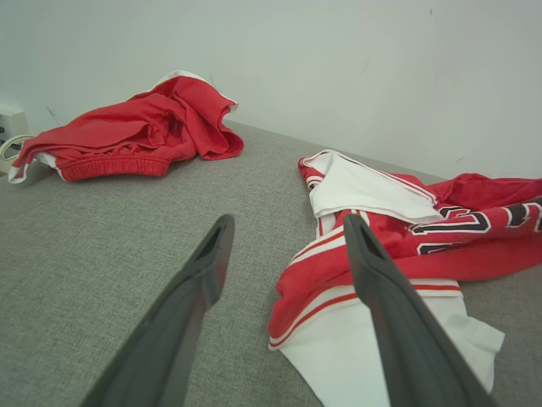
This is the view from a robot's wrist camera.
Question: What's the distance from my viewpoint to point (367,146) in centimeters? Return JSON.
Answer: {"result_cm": 58.3}

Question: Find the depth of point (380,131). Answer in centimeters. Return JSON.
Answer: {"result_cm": 56.3}

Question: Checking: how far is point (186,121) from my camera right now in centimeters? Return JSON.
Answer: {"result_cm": 32.3}

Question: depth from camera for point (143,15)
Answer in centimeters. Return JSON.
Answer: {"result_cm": 54.3}

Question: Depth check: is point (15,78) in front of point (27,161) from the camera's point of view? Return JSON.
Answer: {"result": false}

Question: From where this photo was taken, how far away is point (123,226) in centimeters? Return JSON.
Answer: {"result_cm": 21.8}

